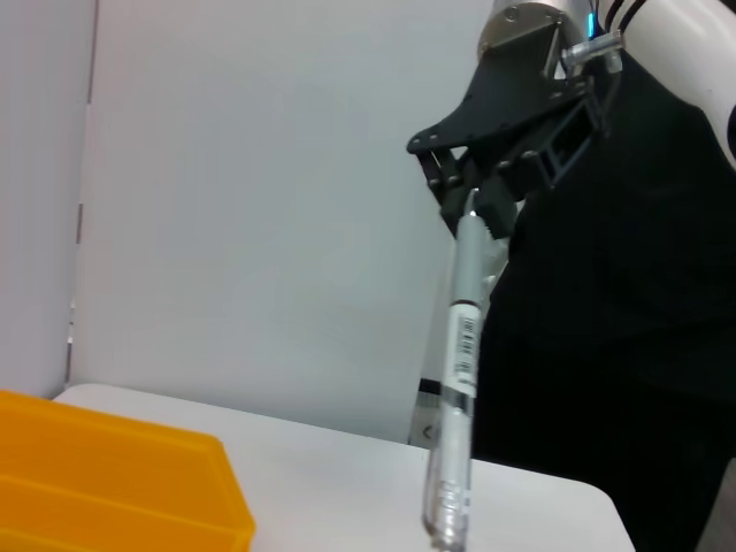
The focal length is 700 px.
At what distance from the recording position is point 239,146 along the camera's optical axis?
732 millimetres

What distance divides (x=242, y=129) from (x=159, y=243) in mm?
154

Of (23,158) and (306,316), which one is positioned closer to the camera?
(23,158)

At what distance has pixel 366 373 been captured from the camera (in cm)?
79.5

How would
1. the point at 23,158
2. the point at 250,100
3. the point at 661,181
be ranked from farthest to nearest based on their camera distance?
the point at 661,181
the point at 250,100
the point at 23,158

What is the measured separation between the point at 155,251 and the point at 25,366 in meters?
0.172

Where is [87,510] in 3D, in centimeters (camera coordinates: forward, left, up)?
(48.6, 18.7, -15.9)

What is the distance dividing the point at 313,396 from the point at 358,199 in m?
0.233

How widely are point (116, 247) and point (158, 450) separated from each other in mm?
351

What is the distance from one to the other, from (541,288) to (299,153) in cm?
43.2

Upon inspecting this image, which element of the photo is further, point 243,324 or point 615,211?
point 615,211

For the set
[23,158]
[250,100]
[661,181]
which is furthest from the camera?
[661,181]

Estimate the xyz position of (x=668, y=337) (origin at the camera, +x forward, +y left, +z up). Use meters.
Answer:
(0.965, -0.421, -0.080)

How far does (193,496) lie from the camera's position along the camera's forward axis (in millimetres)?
474

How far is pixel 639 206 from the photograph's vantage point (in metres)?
0.916

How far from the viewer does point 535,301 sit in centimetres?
99.4

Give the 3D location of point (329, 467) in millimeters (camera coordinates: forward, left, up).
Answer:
(695, 31, -187)

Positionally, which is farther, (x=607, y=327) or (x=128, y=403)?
(x=607, y=327)

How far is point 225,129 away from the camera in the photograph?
72.8cm

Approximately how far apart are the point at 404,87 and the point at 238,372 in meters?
0.362

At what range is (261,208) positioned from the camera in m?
0.749

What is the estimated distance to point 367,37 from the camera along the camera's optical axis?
70.2cm

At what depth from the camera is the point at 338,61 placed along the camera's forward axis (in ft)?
2.324
